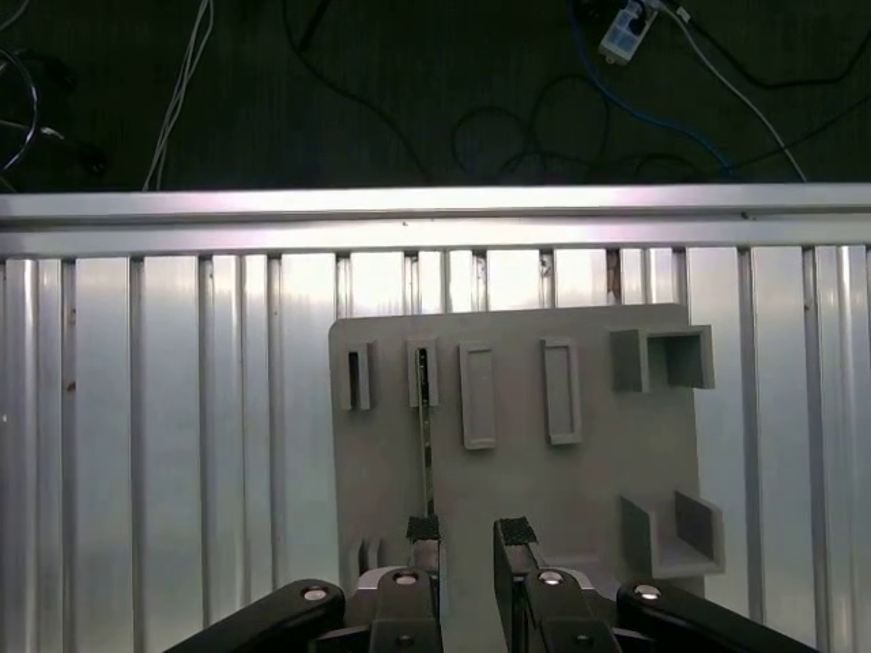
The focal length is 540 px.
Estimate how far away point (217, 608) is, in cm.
30.6
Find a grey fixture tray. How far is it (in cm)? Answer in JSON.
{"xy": [564, 421], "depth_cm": 29.8}
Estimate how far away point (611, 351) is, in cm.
30.7
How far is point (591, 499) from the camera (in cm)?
30.5
